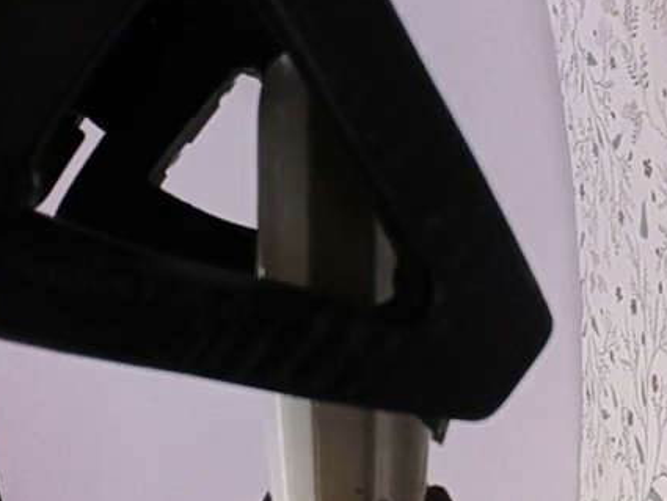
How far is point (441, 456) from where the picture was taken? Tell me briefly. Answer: In camera coordinates, point (441, 456) has a depth of 63.9 cm.
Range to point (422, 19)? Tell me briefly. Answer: The z-distance from the camera to point (422, 19) is 63.7 cm.
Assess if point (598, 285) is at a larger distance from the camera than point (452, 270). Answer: yes
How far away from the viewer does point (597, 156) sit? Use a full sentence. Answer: As far as I can tell, point (597, 156) is 48.5 cm from the camera.
